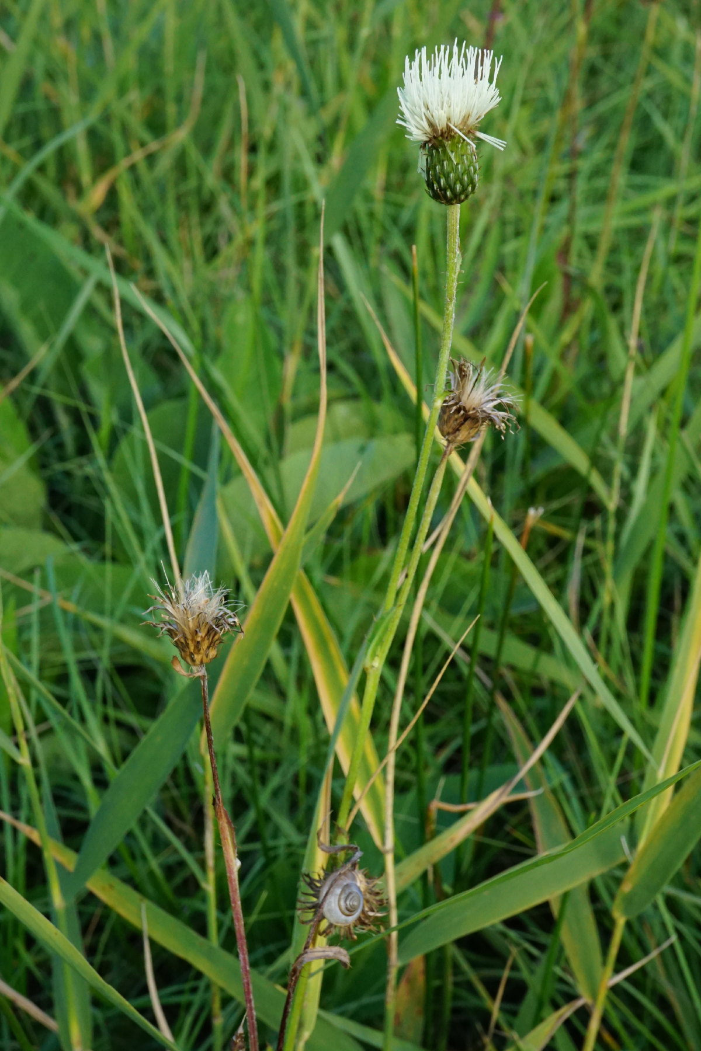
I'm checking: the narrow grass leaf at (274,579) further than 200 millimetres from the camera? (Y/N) Y
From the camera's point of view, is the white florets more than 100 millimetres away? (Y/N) Y
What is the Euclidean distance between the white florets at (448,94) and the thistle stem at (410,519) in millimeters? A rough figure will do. approx. 95 millimetres
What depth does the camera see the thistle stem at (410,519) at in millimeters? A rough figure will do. approx. 316 millimetres
